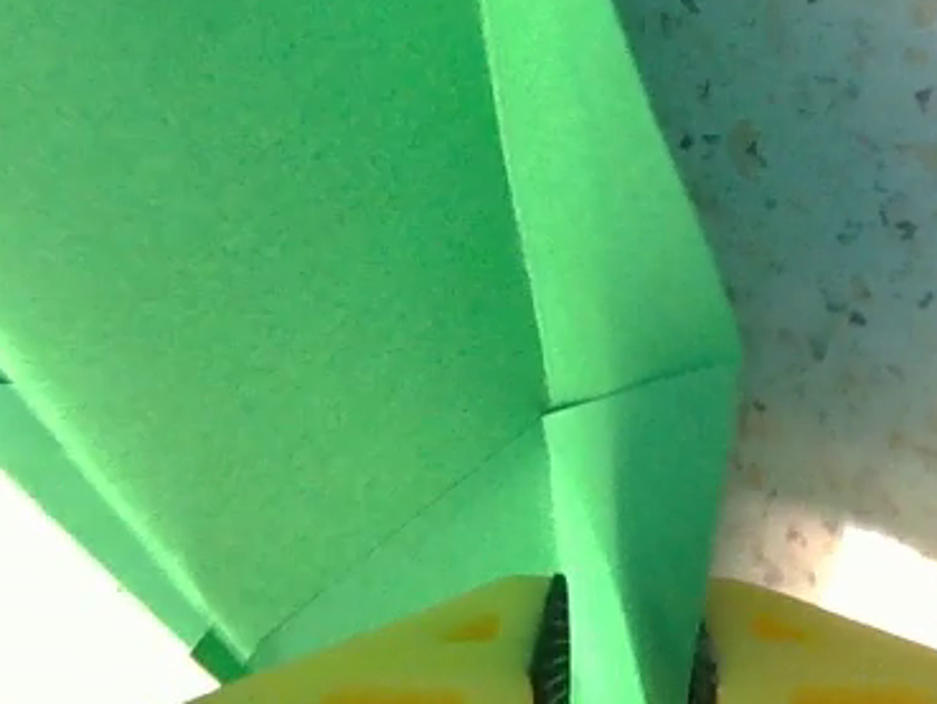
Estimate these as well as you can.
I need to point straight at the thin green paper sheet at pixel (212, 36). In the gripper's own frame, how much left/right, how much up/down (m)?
0.034 metres left and 0.052 metres up

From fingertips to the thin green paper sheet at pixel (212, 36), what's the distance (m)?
approximately 0.064 metres

